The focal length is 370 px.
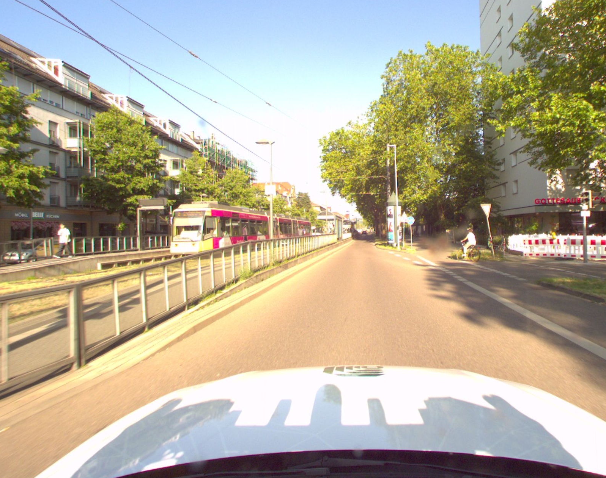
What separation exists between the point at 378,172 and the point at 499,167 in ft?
46.6

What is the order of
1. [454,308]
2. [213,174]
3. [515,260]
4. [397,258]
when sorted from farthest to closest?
1. [213,174]
2. [397,258]
3. [515,260]
4. [454,308]

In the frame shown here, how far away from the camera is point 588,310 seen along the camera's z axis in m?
6.50

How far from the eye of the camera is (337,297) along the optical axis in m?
9.17

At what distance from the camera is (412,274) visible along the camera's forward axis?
13416 mm

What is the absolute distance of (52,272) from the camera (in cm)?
1525

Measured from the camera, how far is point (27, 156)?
28.4 m

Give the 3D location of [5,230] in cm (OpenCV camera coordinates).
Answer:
(-2307, -75, 3231)

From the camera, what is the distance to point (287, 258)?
47.9 feet

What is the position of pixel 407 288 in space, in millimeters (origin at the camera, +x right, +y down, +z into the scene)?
(3033, 1392, 10240)

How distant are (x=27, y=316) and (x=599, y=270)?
17609 millimetres

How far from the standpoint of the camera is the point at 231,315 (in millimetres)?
7414

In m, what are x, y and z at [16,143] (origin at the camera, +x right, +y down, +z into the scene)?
(-17.43, -5.89, 25.08)

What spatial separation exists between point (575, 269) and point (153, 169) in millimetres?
37643

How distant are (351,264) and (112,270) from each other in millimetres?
11150

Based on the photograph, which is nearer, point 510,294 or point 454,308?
point 454,308

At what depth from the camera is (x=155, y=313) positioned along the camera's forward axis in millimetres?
7161

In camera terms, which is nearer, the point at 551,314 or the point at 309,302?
the point at 551,314

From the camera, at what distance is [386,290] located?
32.9 ft

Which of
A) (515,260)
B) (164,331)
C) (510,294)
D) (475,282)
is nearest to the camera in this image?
(164,331)

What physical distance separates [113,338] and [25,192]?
22.1 m

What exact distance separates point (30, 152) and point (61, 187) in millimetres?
6595
